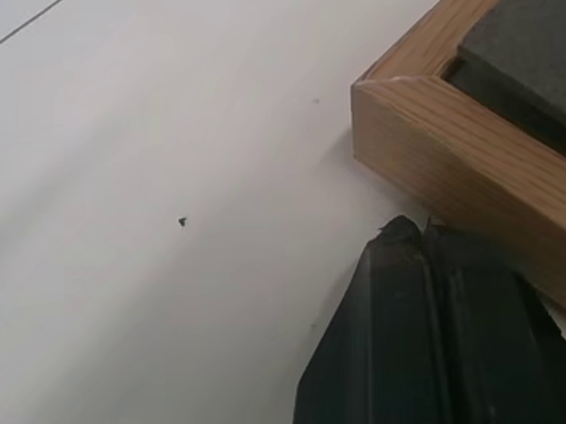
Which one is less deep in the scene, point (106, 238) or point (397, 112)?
point (397, 112)
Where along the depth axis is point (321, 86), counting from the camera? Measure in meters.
0.116
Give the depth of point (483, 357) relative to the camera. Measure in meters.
0.060
